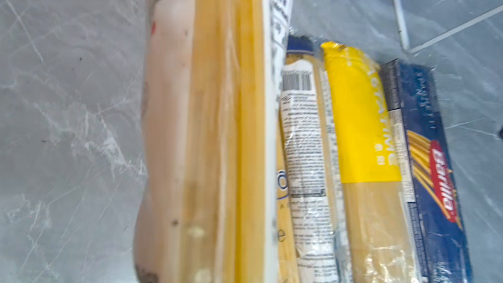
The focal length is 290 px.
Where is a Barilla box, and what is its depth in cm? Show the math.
Pixel: (440, 240)
Edges: (404, 195), (455, 186)
Apparent size = √((455 − 404)² + (195 − 186)²) = 52 px
Physical size ≈ 5.9 cm
Depth = focal length × physical size / apparent size = 290 × 5.9 / 52 = 32.9 cm
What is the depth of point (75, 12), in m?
0.27
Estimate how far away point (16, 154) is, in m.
0.23
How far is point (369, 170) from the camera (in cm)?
30.4
